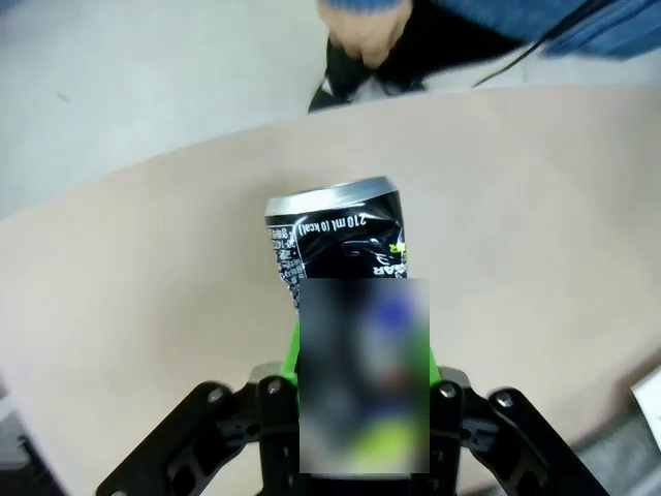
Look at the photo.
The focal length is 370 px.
how far past the spot at <373, 370> is the spot at <222, 323>, depth-wise
[metres] Number only.
0.134
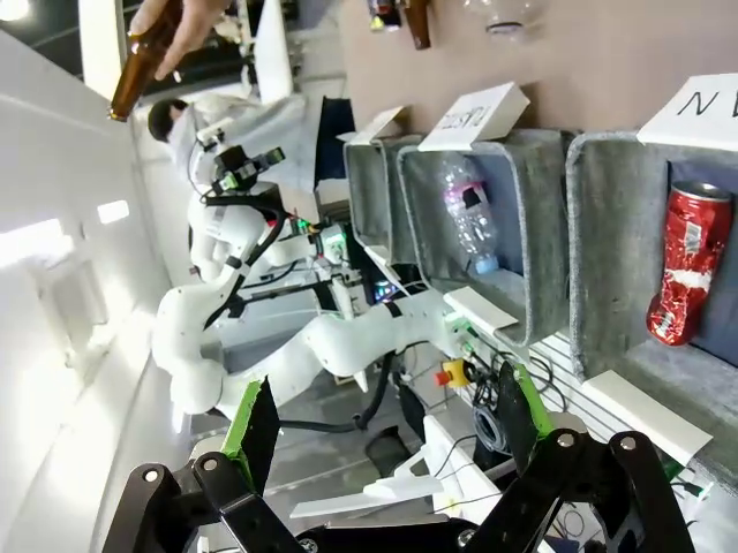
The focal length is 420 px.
how far past the spot at <453, 32> is the spot at <53, 172>, depth-wise
[metres] Number only.
2.023
